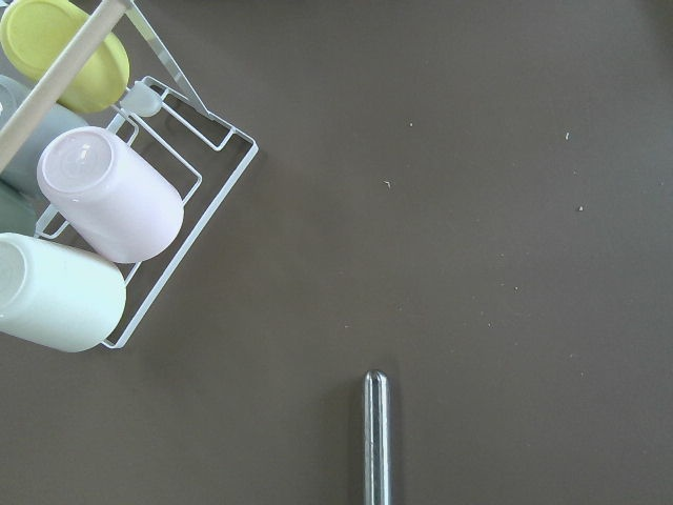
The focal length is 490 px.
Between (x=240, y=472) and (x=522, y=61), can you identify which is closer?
(x=240, y=472)

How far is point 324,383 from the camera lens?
0.430 metres

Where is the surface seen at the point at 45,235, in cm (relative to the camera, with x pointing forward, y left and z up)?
(44.9, 26.8, 1.9)

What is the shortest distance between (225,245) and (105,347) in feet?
0.462

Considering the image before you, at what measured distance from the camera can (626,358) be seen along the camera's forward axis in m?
0.425

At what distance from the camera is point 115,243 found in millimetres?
340

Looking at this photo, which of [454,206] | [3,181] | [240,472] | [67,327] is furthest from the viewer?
[454,206]

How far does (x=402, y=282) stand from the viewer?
444 millimetres

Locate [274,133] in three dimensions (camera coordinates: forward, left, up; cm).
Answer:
(47.5, 6.0, 11.9)

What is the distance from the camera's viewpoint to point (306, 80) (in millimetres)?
484

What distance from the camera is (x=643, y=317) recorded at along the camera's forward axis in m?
0.431

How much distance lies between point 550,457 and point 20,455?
459mm

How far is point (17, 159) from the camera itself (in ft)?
1.098

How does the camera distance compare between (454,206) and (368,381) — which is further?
(454,206)

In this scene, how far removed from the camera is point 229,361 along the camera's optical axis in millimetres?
436

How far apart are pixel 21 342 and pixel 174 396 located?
15.2 cm

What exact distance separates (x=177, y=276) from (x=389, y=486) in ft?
0.858

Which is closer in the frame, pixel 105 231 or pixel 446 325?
pixel 105 231

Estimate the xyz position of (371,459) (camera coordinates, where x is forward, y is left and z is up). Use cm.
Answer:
(41.0, -2.9, -17.1)

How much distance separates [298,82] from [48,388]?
0.367m

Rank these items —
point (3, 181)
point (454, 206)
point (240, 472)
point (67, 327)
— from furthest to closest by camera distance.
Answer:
point (454, 206) → point (240, 472) → point (3, 181) → point (67, 327)

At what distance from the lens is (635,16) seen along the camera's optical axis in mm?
484

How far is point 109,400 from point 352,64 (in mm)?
388
